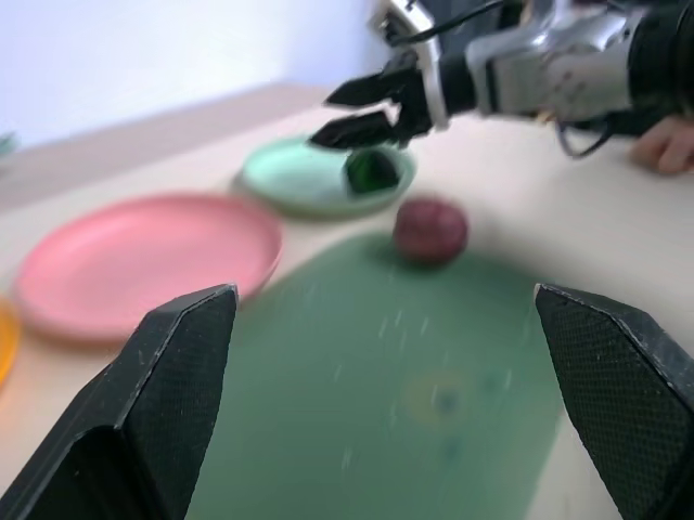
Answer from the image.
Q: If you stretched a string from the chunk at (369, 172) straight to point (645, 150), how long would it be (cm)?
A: Looks like 38.2 centimetres.
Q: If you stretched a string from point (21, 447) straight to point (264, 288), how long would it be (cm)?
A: Looks like 16.6 centimetres.
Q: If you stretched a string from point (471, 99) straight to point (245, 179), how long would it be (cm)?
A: Looks like 23.8 centimetres.
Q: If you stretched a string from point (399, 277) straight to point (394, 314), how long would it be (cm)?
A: Looks like 4.4 centimetres.
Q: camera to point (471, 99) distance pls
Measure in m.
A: Point (471, 99) sits about 0.346 metres away.
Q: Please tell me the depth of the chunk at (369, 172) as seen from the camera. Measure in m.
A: That's 0.427 metres.
